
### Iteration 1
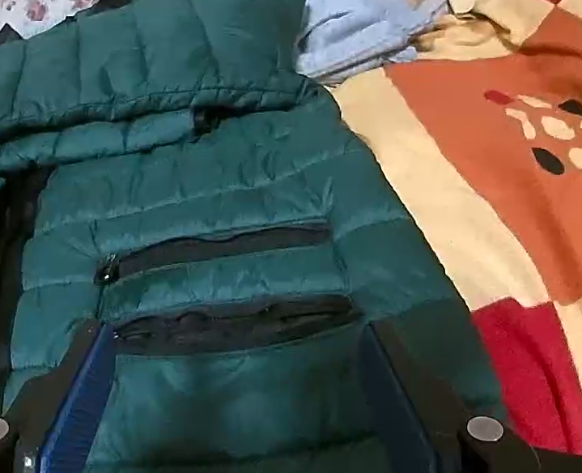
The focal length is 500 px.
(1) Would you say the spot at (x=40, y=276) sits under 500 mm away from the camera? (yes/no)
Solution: yes
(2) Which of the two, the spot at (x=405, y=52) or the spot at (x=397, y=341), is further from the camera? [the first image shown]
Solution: The spot at (x=405, y=52) is further away.
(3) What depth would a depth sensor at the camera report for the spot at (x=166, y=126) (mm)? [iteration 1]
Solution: Roughly 311 mm.

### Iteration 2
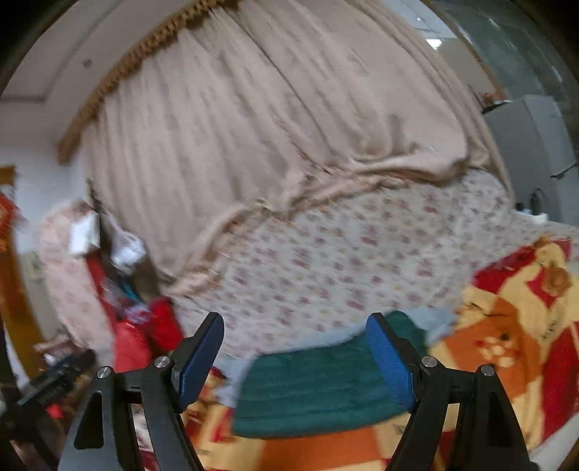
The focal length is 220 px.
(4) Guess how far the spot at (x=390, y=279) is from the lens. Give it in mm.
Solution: Somewhere near 693 mm.
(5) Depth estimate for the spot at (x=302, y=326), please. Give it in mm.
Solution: About 744 mm from the camera.
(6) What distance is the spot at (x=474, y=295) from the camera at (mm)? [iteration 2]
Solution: The depth is 514 mm.
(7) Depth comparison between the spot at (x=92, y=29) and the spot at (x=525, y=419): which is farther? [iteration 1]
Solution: The spot at (x=92, y=29), it's more distant.

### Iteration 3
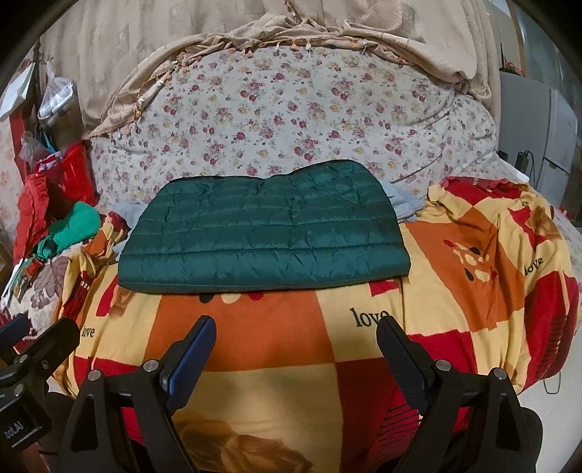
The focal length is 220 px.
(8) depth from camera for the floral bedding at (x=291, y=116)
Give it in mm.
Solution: Close to 522 mm.
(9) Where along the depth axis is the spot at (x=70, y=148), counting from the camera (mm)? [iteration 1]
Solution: About 304 mm.
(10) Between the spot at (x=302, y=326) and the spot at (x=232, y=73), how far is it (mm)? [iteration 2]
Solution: 1353 mm
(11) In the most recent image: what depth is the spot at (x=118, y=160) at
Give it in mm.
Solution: The depth is 556 mm.
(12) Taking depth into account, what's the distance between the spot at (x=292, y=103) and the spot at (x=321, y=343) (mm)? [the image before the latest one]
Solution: My estimate is 1038 mm.
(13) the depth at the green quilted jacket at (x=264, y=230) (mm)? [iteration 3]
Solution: 304 mm.
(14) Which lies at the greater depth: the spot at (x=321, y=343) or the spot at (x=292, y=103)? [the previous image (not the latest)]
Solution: The spot at (x=292, y=103), it's more distant.
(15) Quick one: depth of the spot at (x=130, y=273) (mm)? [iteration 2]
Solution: Roughly 1133 mm.
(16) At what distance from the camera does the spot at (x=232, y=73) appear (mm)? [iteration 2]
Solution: Approximately 920 mm.
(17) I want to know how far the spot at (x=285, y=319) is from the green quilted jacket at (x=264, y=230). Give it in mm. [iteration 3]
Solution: Straight line: 124 mm.
